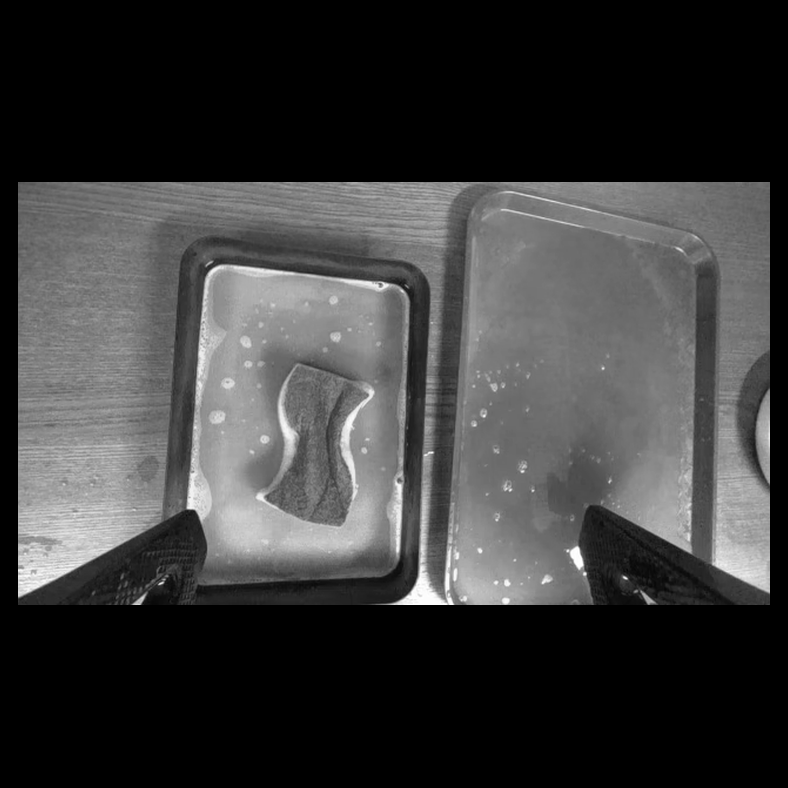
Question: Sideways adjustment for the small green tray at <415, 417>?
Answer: 0.016 meters right.

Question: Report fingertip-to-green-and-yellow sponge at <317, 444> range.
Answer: 0.219 meters.

